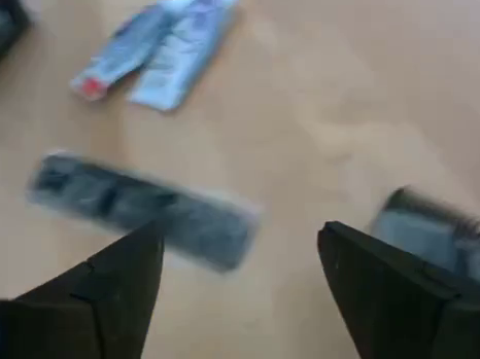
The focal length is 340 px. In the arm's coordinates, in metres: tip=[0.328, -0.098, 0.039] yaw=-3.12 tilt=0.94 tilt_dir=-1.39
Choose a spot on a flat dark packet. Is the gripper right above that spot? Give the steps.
Flat dark packet: pixel (146, 207)
Where the gripper would land: (250, 267)
Offset right in the picture: about -0.048 m
Offset up in the picture: about 0.031 m
Picture right, in the arm's axes = (cos(yaw), sin(yaw)) = (cos(-3.12), sin(-3.12)) = (-1.000, -0.022)
Picture up, in the arm's axes = (-sin(yaw), cos(yaw)) = (0.022, -1.000)
Move = offset right * picture right + offset up * picture up = -0.048 * (-1.000, -0.022) + 0.031 * (0.022, -1.000) = (0.049, -0.030) m
Goal = tip + move = (0.328, -0.098) + (0.049, -0.030) = (0.377, -0.128) m
Distance to move = sqrt(0.049^2 + (-0.030)^2) = 0.057 m
Lined up (within 0.02 m)? 0.057 >= 0.02, so no
